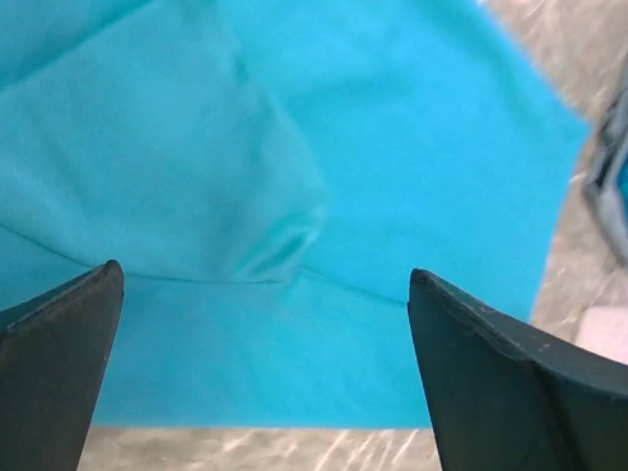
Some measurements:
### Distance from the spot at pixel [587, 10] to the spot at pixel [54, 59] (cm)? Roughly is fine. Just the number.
53

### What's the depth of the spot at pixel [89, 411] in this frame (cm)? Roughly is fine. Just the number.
12

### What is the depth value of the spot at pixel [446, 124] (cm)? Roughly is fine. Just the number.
37

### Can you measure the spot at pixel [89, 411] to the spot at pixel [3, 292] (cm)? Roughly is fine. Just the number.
9

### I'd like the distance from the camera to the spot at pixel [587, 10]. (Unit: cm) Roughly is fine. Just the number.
52

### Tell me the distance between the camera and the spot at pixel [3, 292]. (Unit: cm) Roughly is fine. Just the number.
18

